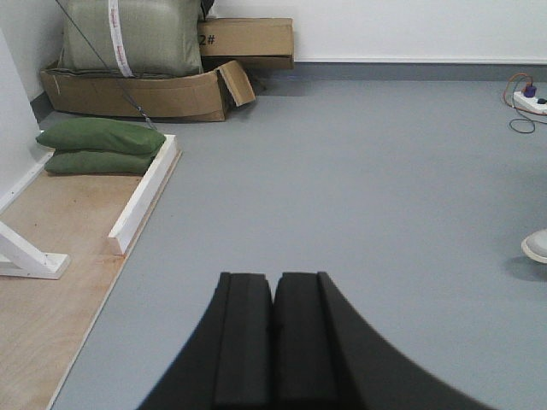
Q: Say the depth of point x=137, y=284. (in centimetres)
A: Point x=137, y=284 sits about 129.7 centimetres away.
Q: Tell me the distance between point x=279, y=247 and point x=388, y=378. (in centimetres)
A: roughly 133.4 centimetres
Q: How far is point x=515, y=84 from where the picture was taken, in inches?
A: Looks like 94.5 inches.
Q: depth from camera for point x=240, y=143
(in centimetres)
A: Estimated at 197.6 centimetres.
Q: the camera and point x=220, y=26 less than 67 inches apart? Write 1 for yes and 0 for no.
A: 0
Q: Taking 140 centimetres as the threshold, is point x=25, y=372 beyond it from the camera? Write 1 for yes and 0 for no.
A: 0
